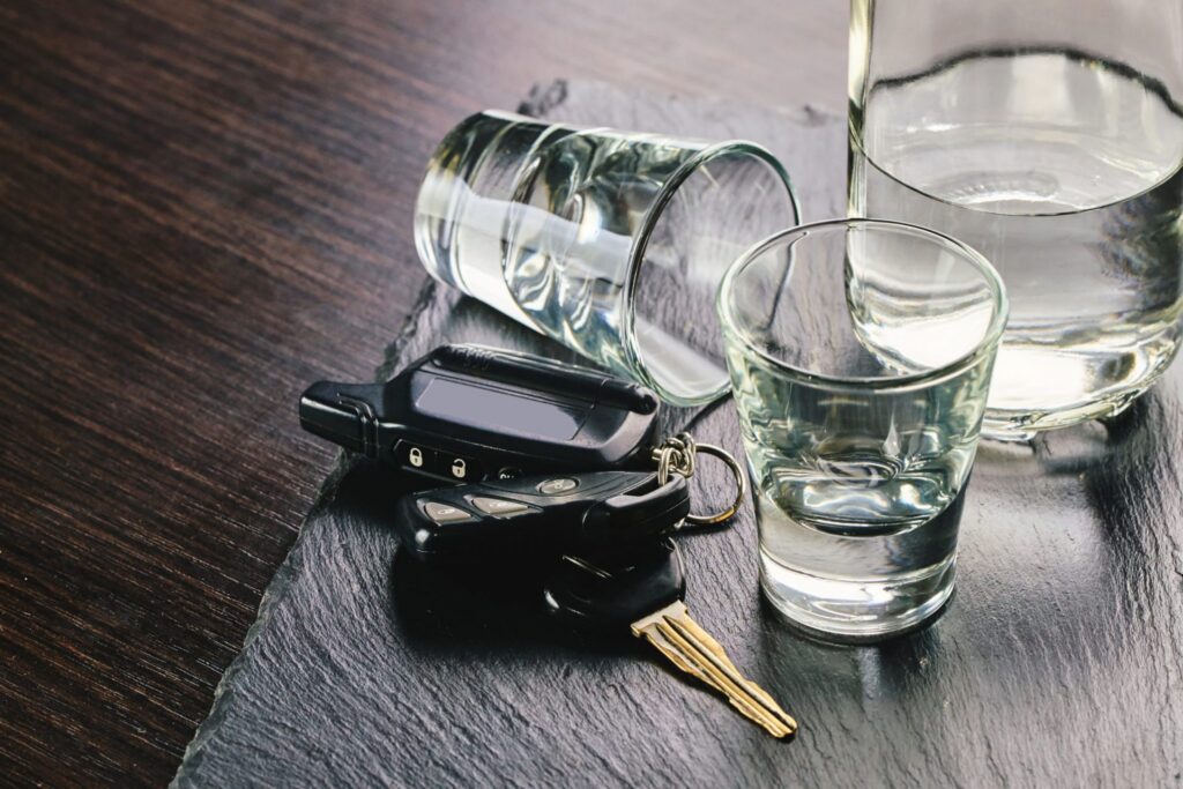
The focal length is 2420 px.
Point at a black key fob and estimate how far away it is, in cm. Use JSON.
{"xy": [488, 416], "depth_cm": 44.4}
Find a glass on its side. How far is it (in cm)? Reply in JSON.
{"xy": [600, 236], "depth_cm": 45.8}
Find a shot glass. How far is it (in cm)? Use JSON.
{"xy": [860, 415], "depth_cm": 38.4}
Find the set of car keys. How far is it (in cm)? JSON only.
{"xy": [548, 491], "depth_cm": 42.5}
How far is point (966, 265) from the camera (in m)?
0.41
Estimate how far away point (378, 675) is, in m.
0.42
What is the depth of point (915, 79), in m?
0.45
